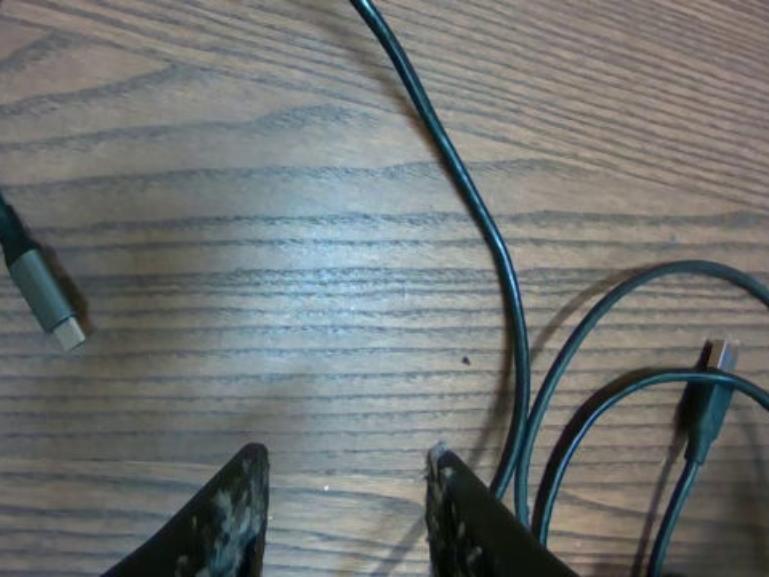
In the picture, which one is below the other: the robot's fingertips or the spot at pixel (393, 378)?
the robot's fingertips

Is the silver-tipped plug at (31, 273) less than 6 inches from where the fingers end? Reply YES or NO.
YES

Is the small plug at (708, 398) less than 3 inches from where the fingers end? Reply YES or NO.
NO

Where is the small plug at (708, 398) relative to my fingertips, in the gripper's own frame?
5.5 inches right, then 2.2 inches down, then 3.6 inches forward

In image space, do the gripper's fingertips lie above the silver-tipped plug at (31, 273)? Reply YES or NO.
NO

